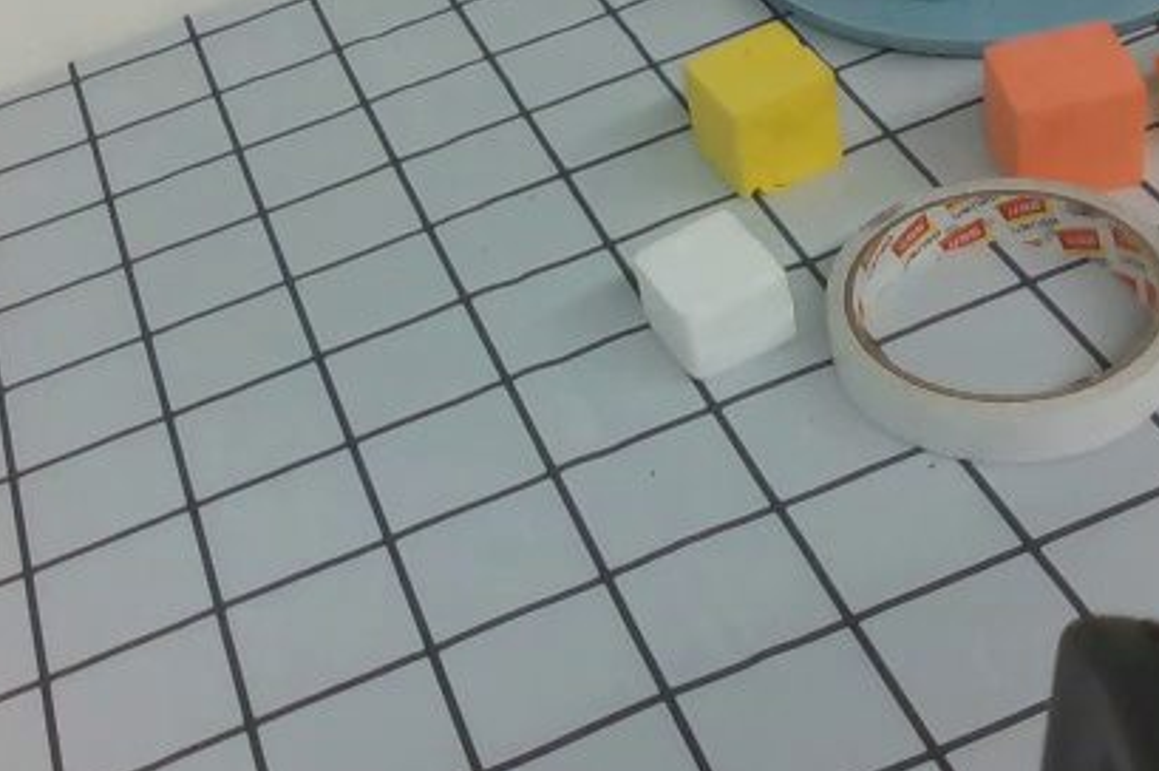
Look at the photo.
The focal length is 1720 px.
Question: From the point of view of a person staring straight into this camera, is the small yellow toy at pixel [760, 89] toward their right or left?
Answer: left

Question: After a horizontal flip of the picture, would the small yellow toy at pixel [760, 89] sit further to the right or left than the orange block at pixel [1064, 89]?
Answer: right

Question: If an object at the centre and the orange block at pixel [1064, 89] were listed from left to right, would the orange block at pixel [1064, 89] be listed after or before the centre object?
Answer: after

